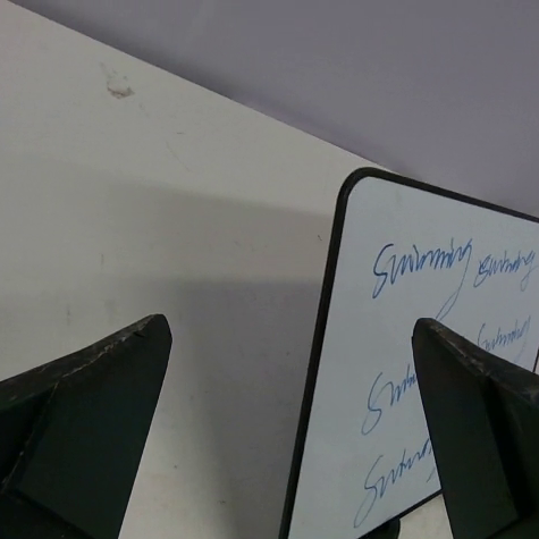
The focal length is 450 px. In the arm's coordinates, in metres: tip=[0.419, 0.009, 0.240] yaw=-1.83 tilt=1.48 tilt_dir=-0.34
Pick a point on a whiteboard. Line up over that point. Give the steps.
Whiteboard: pixel (418, 250)
Going straight down, the gripper lands at: (85, 439)
Error right in the picture ≈ 0.156 m
Error up in the picture ≈ 0.130 m
Picture right, in the arm's axes = (cos(yaw), sin(yaw)) = (cos(-1.83), sin(-1.83)) = (-0.256, -0.967)
Picture up, in the arm's axes = (-sin(yaw), cos(yaw)) = (0.967, -0.256)
Move = error right * picture right + error up * picture up = 0.156 * (-0.256, -0.967) + 0.130 * (0.967, -0.256) = (0.086, -0.184) m
Target = tip + move = (0.419, 0.009) + (0.086, -0.184) = (0.505, -0.175) m
Length of the move = sqrt(0.086^2 + (-0.184)^2) = 0.203 m
Lined up before moving (within 0.02 m)? 0.203 >= 0.02, so no
